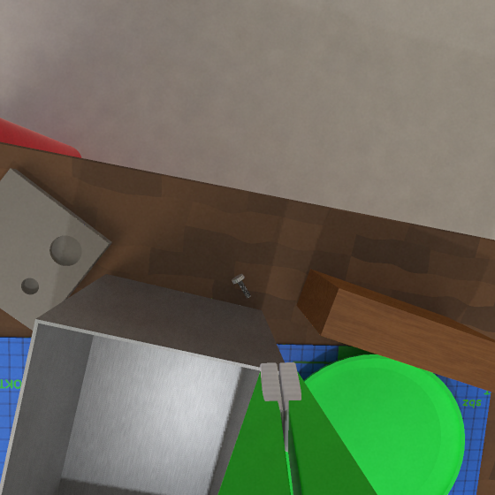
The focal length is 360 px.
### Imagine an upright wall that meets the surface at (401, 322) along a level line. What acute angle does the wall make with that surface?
90°

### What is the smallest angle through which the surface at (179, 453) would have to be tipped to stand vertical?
90°

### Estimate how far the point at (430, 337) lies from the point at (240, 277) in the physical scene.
192 millimetres

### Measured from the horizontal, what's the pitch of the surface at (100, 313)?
90°

